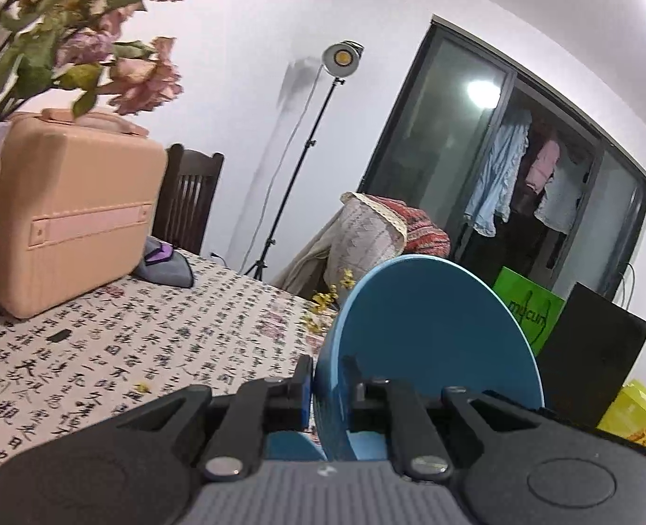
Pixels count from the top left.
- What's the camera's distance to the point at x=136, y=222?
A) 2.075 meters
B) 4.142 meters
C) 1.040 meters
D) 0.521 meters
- D
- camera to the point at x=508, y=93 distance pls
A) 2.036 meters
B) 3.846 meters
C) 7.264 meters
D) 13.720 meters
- A
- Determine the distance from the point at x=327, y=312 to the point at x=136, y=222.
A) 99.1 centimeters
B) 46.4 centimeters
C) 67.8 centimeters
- B
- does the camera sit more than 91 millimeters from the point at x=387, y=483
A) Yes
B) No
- B
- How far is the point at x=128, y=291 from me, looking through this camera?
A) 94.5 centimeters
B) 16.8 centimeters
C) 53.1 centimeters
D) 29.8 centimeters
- C
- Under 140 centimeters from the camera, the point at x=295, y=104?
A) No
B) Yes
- A
